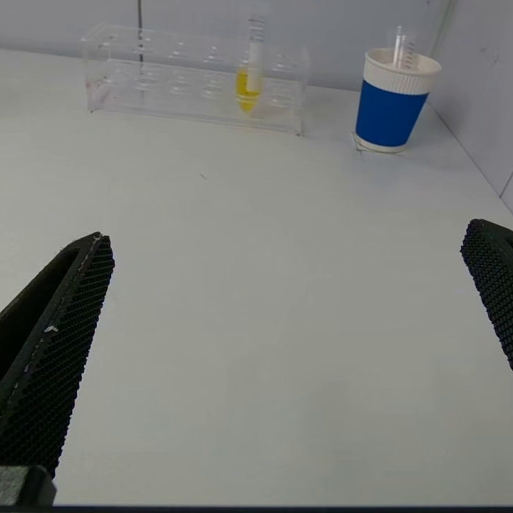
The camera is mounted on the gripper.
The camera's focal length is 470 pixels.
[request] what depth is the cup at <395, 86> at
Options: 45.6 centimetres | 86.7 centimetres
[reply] 45.6 centimetres
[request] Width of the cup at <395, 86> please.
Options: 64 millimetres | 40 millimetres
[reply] 64 millimetres
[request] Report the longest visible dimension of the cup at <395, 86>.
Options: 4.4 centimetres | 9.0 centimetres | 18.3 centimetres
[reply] 9.0 centimetres
